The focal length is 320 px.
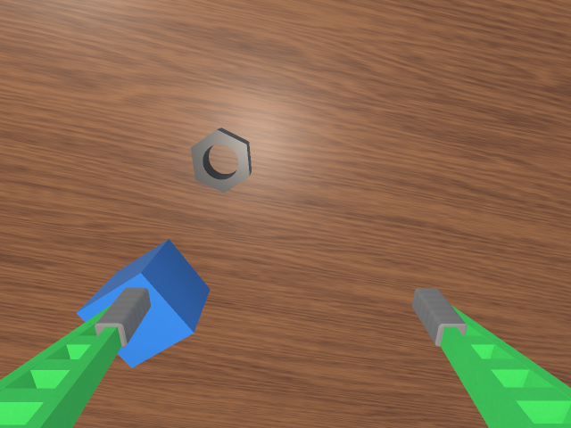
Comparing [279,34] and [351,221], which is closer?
[279,34]

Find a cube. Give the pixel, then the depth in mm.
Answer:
(168,300), 143 mm

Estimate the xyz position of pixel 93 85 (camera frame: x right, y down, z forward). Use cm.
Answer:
(-9.0, -6.0, 14.7)

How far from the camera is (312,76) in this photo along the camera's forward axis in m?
0.148

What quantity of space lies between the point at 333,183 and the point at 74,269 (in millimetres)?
151

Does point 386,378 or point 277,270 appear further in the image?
point 386,378

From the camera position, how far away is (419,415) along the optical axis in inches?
8.62

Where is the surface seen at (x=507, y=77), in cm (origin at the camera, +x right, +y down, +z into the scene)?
(10.6, -6.5, 15.0)

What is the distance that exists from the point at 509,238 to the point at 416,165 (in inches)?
2.83

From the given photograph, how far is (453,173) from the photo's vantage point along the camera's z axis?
0.541 ft

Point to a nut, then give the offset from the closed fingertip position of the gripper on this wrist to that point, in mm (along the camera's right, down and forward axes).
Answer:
(210, 172), offset (-35, -49, 40)

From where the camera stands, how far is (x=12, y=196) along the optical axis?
0.163 m

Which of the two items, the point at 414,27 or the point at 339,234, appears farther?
the point at 339,234

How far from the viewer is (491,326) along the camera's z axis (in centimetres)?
19.6

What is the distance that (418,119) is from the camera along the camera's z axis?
15.6cm

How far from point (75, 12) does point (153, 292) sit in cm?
12.7

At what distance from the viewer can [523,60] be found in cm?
14.8

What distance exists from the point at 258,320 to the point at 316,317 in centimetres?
3.5

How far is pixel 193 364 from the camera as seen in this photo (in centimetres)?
20.0
